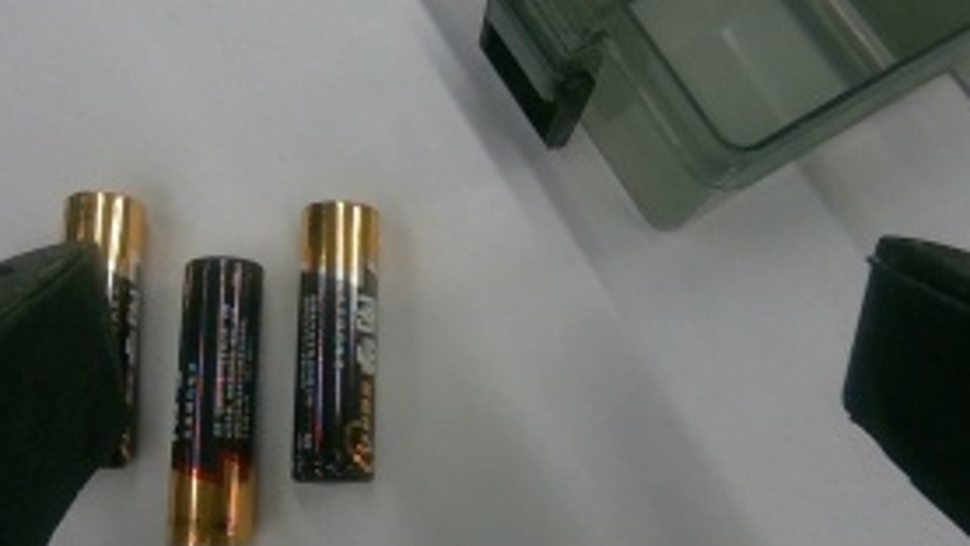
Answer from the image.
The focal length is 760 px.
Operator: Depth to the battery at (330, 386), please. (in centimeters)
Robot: It's about 13.0 centimeters away.
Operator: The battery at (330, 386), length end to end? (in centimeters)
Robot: around 4.9 centimeters
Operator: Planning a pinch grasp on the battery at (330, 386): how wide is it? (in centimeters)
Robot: Around 1.3 centimeters, I'd say.
